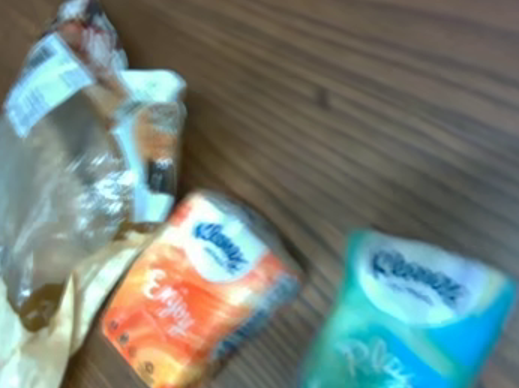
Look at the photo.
the orange pack at 194,295 grip opening (millimetres):
52
real length of the orange pack at 194,295 (millimetres):
80
the orange pack at 194,295–the teal pack at 404,349 distance (millimetres):
75
less depth (the teal pack at 404,349 vs the orange pack at 194,295):
teal pack
